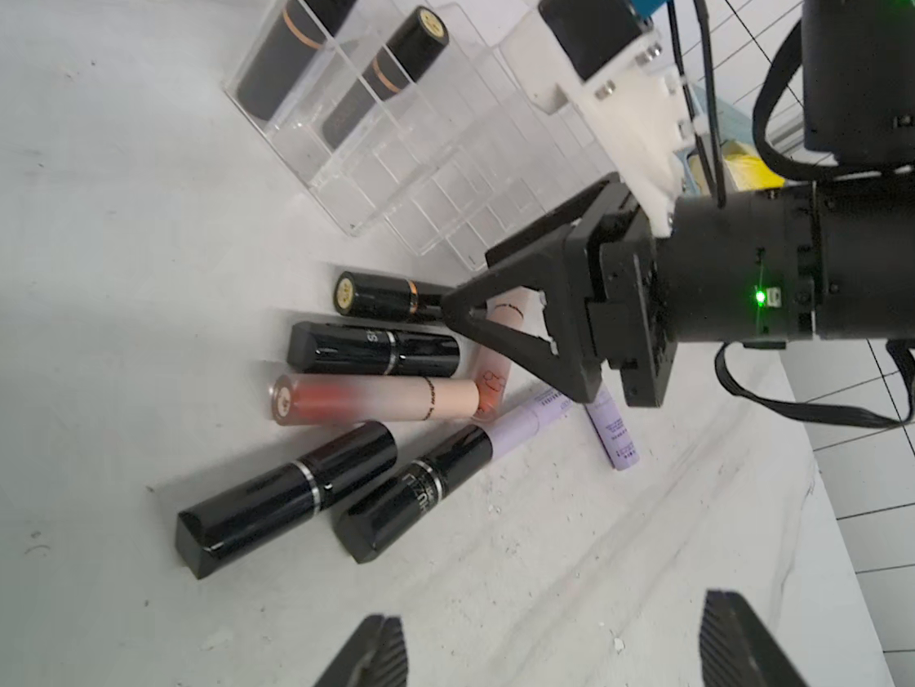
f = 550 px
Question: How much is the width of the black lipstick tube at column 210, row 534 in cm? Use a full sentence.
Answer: The breadth of the black lipstick tube at column 210, row 534 is about 1.9 centimetres.

